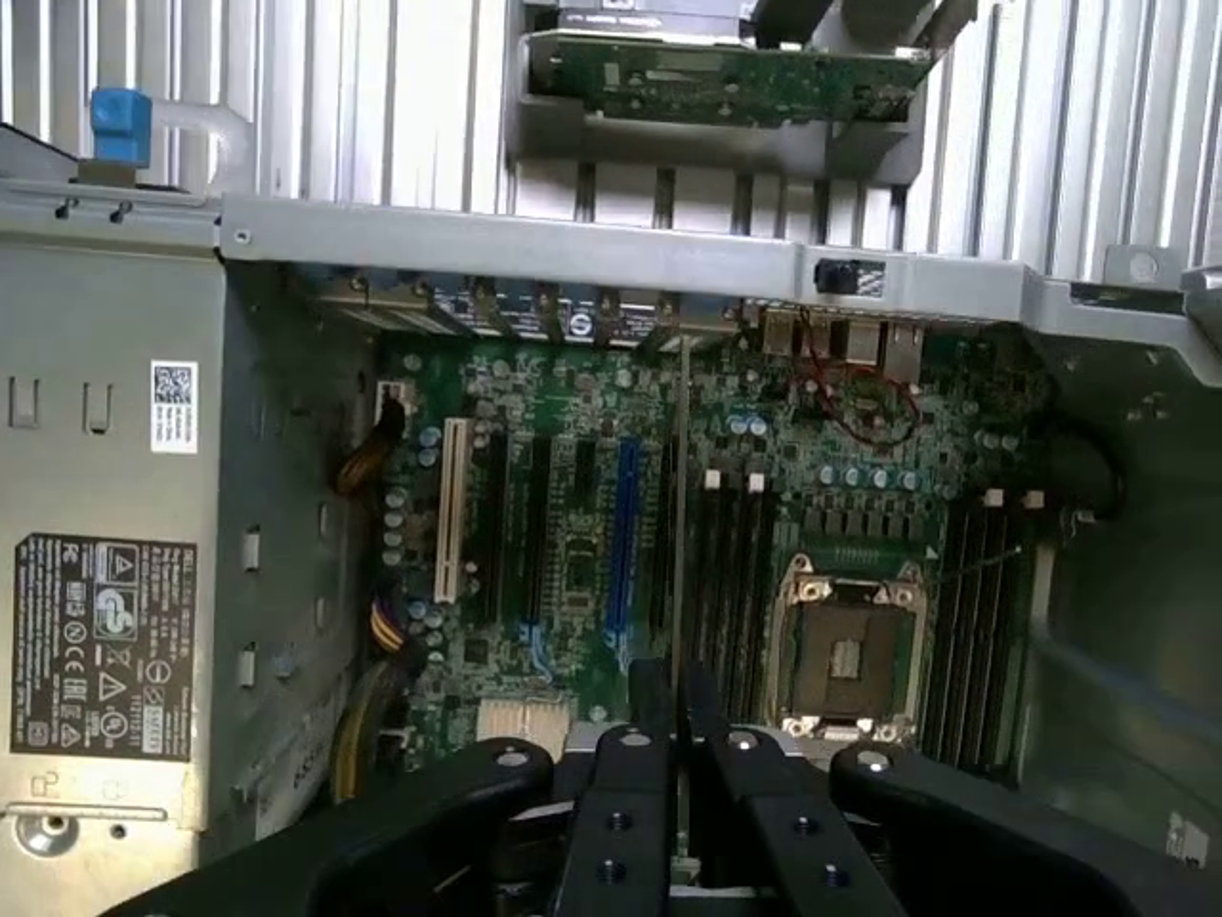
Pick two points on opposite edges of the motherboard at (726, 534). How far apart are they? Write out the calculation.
Real span ≈ 27.5 cm
Edges: (381, 553), (946, 522)
Span in the image = √((946 − 381)² + (553 − 522)²) = 566 px
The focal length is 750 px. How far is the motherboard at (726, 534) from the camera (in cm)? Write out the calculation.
Depth = focal length × real span / span in the image = 750 × 27.5 / 566 = 36.4 cm
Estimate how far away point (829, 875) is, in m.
0.075
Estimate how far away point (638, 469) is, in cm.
36.3
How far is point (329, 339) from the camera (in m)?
0.296
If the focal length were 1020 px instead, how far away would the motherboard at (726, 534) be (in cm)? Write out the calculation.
Depth = focal length × real span / span in the image = 1020 × 27.5 / 566 = 49.6 cm
